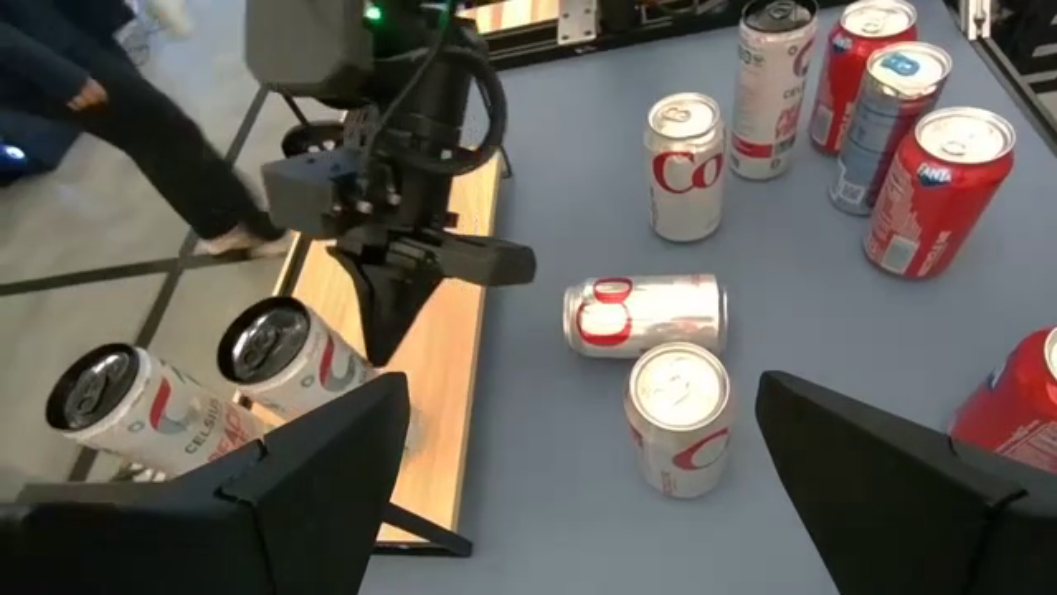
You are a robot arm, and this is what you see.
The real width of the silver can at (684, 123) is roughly 0.061 metres.
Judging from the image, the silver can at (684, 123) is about 0.130 metres long.
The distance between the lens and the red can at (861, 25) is 0.446 metres.
